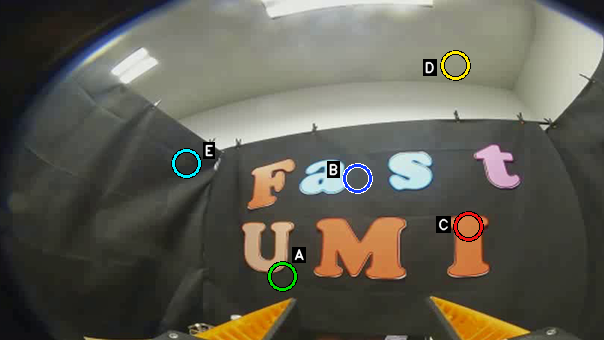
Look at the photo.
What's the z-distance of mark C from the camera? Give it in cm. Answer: Looks like 71.5 centimeters.
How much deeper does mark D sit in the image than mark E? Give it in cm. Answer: Approximately 53.2 centimeters.
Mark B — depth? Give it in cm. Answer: I'd estimate 103.1 centimeters.
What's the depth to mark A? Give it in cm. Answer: Roughly 92.8 centimeters.
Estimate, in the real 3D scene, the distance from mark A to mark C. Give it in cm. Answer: Just about 80.7 centimeters.
